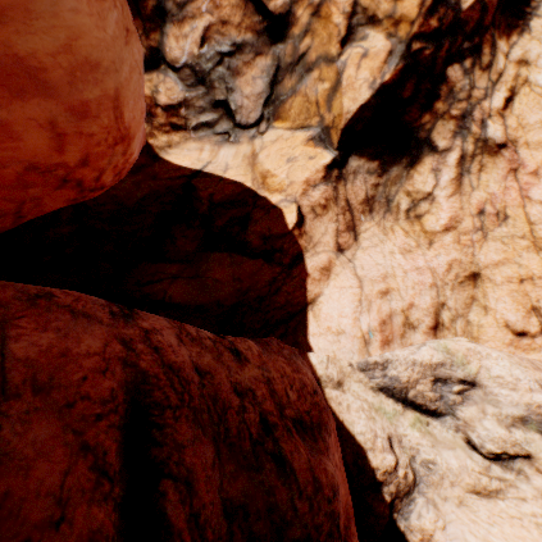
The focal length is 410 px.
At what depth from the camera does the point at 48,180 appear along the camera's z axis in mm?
5618

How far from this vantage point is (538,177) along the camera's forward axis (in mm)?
12995

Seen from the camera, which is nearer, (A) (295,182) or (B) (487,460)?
(B) (487,460)

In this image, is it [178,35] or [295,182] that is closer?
[295,182]

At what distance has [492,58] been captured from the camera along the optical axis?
12822 mm

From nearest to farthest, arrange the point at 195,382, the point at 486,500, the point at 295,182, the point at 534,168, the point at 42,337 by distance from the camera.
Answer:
1. the point at 42,337
2. the point at 195,382
3. the point at 486,500
4. the point at 295,182
5. the point at 534,168

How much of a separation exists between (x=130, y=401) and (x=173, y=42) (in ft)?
46.3

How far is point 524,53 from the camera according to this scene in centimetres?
1341

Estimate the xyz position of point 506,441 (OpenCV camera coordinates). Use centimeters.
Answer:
(477, 344, 827)

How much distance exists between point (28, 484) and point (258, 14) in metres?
14.7

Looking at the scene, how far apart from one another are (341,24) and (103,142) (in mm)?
9901

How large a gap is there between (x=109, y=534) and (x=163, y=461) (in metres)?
0.89

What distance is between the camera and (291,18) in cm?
1327

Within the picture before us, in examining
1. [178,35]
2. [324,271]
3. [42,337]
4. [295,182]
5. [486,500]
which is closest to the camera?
[42,337]

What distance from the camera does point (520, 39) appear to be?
13443mm

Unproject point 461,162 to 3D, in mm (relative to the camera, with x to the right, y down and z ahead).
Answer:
(6163, -3516, 13129)

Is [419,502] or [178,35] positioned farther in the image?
[178,35]

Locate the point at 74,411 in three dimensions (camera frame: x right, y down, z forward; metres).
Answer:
(-1.93, 1.39, 4.08)

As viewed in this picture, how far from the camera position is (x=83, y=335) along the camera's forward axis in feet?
17.0

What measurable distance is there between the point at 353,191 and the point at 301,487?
32.5 feet

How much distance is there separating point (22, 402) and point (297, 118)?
486 inches

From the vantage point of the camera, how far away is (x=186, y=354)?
581 centimetres

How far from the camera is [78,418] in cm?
403
